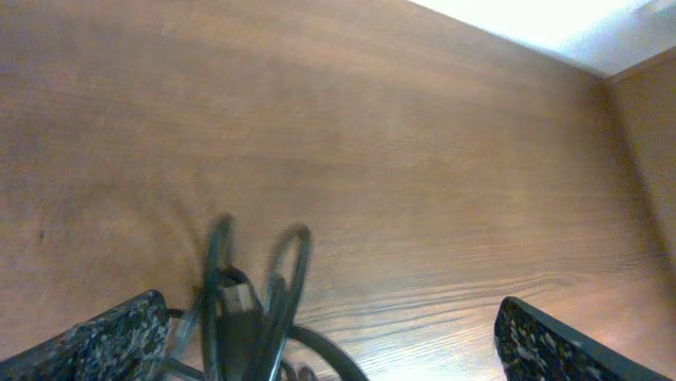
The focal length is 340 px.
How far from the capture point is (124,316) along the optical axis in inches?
2.94

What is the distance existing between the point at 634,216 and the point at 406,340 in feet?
2.052

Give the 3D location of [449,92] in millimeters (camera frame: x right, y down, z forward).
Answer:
(148, -132, 459)

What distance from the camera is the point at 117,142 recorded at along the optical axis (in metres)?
0.244

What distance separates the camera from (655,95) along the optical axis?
74.4 centimetres

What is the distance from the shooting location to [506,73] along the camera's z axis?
0.551 metres

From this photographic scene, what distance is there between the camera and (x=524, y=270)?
441 mm

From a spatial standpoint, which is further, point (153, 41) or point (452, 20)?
point (452, 20)

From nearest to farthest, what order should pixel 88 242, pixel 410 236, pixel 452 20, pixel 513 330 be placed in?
pixel 513 330 < pixel 88 242 < pixel 410 236 < pixel 452 20

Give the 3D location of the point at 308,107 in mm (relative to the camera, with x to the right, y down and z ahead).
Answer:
(-29, -82, 336)

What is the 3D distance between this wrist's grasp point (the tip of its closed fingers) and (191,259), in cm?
18.7

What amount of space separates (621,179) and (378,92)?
0.601 m

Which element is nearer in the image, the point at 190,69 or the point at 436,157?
the point at 190,69

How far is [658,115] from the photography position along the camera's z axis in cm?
74.0

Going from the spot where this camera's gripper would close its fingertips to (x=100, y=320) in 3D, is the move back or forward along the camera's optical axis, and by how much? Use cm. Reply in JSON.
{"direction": "back", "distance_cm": 2.3}

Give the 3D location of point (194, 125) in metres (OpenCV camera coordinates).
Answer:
(-0.116, -0.053, 0.275)

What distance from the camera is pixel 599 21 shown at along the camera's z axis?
596mm

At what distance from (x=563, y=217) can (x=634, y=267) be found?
0.721ft

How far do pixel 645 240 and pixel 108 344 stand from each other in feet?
2.882

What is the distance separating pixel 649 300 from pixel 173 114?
799mm

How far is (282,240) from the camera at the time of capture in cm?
28.7

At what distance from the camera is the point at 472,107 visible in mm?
478

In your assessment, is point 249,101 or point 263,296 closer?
point 263,296

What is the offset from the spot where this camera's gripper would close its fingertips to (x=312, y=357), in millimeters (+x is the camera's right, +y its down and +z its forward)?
(-20, 99, 179)

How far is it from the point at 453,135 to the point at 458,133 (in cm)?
1.2

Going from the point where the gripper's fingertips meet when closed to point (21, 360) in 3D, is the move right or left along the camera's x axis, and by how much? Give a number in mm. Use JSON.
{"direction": "left", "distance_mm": 53}

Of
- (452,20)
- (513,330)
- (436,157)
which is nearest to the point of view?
(513,330)
